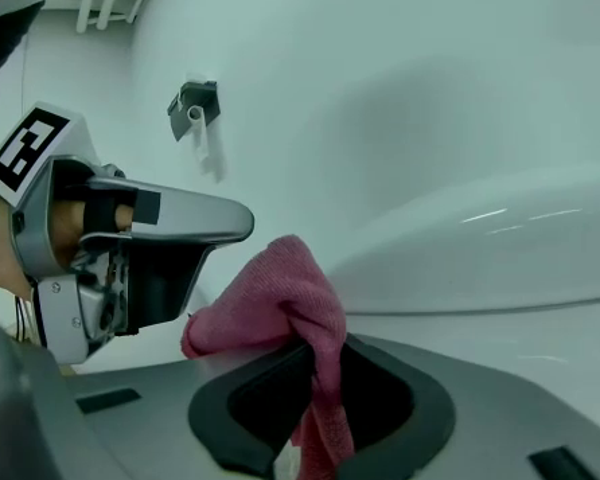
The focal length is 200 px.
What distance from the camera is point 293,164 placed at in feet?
1.52

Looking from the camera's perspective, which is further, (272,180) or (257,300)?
(272,180)

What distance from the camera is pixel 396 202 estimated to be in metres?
0.35

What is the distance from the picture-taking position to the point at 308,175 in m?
0.45

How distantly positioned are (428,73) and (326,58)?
0.21 m

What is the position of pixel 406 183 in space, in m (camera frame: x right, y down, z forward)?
(0.190, -0.102, 0.325)

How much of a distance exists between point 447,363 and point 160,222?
0.15m

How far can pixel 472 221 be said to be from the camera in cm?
27.2

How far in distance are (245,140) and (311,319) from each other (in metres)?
0.56

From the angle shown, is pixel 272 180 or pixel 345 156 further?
pixel 272 180

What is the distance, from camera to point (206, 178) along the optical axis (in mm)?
707

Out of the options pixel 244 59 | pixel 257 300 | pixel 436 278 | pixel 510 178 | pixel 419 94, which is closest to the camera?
pixel 257 300

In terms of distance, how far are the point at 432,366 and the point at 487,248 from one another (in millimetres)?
347

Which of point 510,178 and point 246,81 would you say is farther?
point 246,81

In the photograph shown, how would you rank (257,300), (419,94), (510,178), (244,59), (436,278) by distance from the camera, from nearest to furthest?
(257,300) < (510,178) < (419,94) < (436,278) < (244,59)

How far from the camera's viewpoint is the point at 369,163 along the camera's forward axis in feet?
1.17

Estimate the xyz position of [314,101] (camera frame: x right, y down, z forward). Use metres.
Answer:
(0.024, -0.294, 0.379)

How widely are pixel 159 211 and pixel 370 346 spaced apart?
0.13 meters

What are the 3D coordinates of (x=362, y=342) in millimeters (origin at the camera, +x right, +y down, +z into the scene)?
(29, 49, 89)

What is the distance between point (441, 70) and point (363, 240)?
1.153 ft

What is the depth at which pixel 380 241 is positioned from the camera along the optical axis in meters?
0.39

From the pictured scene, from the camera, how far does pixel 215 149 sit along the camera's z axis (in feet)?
2.06

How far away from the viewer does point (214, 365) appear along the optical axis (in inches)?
2.81
